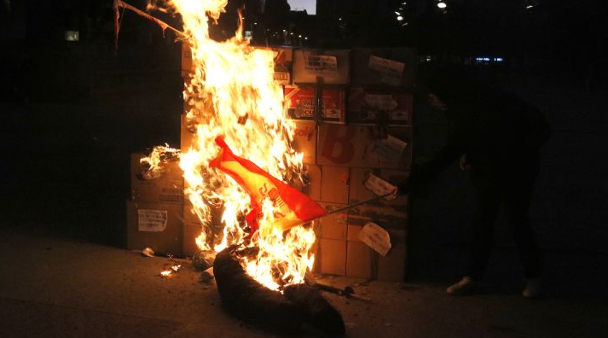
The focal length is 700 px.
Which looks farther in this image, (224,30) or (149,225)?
(224,30)

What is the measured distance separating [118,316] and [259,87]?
207 cm

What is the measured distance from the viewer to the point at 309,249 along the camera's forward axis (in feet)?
18.9

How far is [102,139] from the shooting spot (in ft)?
49.0

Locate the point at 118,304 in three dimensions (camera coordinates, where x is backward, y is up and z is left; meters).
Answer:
(-5.09, -0.98, 1.35)

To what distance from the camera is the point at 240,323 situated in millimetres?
4765

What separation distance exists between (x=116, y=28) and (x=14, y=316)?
247 centimetres

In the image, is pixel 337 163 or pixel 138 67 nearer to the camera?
pixel 337 163

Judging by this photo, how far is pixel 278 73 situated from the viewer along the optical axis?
5598mm

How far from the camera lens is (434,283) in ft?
18.8

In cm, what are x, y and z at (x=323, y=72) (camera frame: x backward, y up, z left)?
(-550, 76, -15)

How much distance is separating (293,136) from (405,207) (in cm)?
107

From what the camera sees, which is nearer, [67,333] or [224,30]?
[67,333]

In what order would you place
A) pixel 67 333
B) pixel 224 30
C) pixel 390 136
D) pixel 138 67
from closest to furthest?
pixel 67 333 → pixel 390 136 → pixel 138 67 → pixel 224 30

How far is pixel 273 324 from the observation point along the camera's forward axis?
4.58 metres

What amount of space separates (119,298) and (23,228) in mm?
2510

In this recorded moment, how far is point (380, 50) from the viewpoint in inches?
212

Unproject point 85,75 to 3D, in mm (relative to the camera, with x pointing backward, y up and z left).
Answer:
(-23850, 3188, 7453)

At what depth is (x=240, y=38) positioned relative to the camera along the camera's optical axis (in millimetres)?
5765

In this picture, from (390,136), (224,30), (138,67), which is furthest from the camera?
(224,30)

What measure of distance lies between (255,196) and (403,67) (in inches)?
60.1

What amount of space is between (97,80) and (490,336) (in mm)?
21810

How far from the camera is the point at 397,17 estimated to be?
45.9 m
